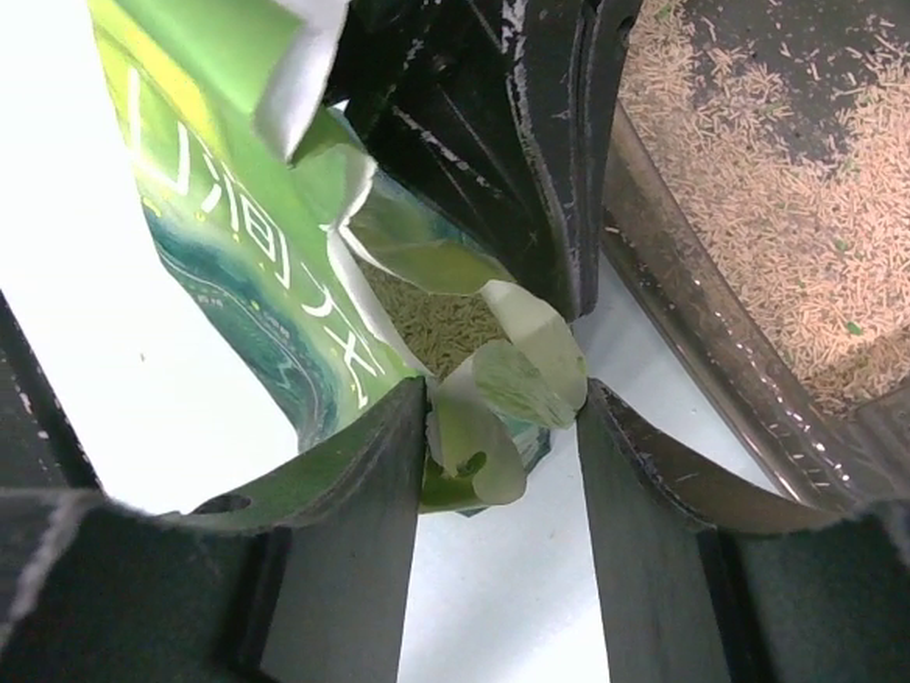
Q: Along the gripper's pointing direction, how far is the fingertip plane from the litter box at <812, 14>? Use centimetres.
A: 30.5 centimetres.
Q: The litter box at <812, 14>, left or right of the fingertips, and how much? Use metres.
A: 0.193 metres to the right.
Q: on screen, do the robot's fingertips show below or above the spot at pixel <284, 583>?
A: Above.
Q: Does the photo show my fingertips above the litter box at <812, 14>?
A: No.
